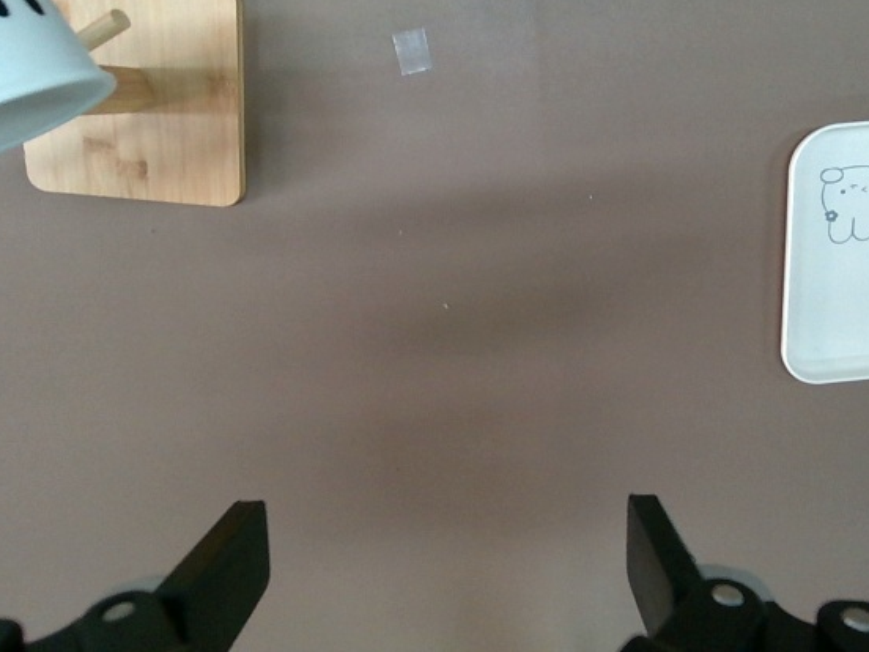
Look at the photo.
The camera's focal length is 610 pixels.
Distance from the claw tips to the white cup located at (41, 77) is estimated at 0.197 meters.
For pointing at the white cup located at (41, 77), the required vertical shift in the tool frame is up.
